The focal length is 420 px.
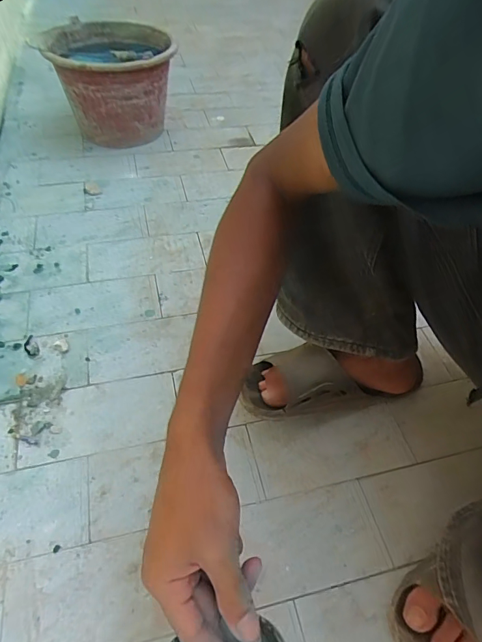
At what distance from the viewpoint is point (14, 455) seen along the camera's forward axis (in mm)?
514

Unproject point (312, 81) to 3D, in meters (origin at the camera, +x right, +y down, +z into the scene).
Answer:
(0.065, -0.216, 0.383)

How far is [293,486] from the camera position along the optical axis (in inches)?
20.24

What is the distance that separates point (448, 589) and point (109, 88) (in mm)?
925

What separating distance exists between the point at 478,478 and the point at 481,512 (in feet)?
0.542

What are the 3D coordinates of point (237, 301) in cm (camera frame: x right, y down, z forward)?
(-0.3, -1.5, 32.4)

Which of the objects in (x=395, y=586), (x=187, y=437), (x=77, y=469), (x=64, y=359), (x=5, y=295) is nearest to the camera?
(x=187, y=437)

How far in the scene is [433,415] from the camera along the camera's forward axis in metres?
0.590

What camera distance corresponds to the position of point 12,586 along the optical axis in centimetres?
42.9

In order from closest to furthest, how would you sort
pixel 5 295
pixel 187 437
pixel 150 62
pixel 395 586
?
pixel 187 437, pixel 395 586, pixel 5 295, pixel 150 62

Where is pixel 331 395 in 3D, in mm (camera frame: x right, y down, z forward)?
(115, 95, 538)

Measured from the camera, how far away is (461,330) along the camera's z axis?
467 millimetres

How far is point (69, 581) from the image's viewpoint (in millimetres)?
435

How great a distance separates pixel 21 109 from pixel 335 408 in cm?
101.0

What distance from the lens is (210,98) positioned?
1.116 m

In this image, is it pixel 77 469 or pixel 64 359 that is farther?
pixel 64 359

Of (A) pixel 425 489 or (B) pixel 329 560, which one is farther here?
(A) pixel 425 489

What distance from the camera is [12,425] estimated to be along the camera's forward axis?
1.759 ft

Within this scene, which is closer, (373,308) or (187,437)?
(187,437)

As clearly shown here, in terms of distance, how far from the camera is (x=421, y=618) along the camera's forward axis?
0.415m

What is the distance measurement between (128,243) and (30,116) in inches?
19.96

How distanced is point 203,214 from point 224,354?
0.585 metres

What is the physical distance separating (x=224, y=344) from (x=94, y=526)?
0.987ft
